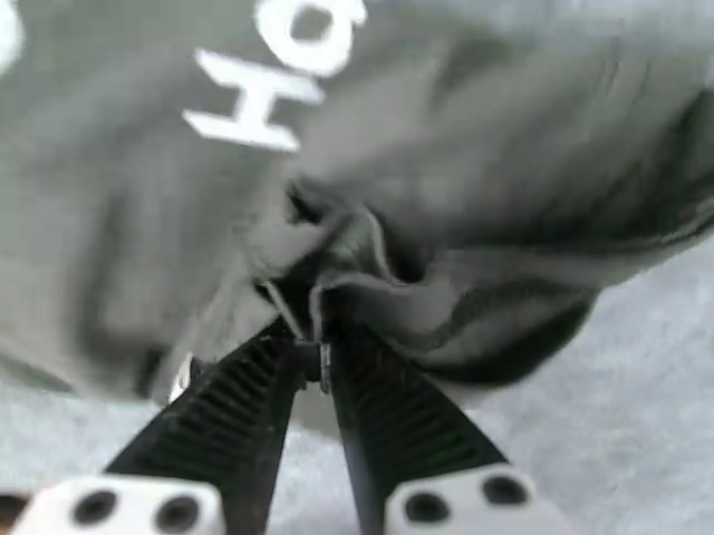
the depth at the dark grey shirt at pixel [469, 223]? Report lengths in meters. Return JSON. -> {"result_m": 0.139}
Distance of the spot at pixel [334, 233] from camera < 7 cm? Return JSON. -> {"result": false}
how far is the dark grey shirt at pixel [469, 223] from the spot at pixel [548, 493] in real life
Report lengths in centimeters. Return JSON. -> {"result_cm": 13.7}
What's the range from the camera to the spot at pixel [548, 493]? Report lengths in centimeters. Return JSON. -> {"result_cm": 21.0}
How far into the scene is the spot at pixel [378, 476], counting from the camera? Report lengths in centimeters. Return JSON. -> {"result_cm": 8.2}
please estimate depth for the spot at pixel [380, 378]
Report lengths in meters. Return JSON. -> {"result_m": 0.107}
